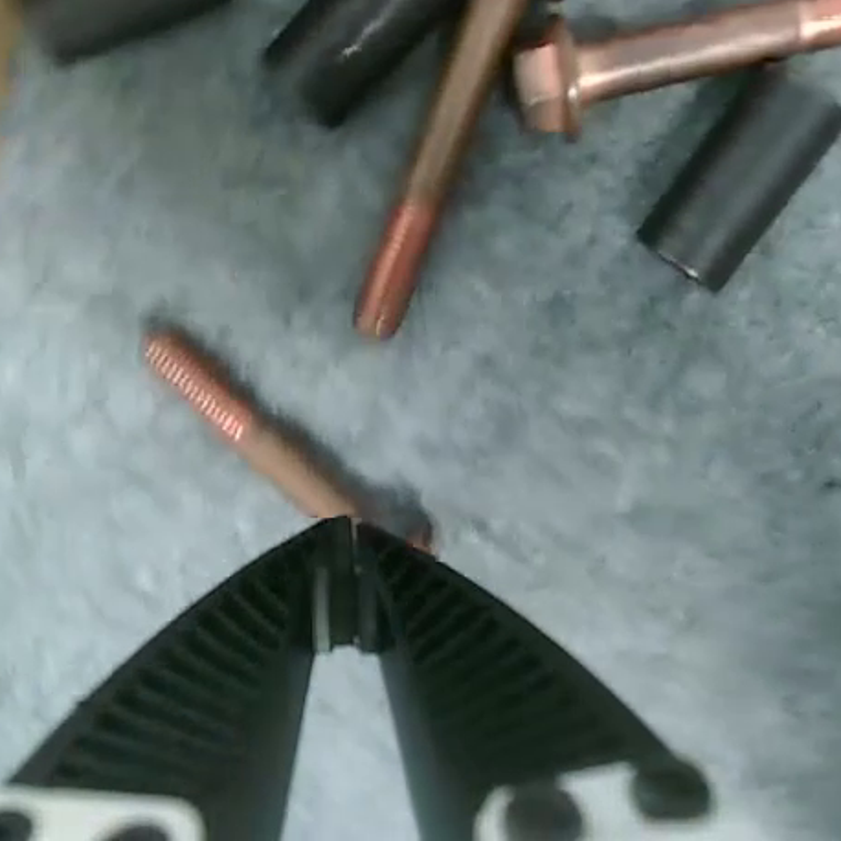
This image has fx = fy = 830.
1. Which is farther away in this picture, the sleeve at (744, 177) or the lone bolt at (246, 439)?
The lone bolt, I'd say.
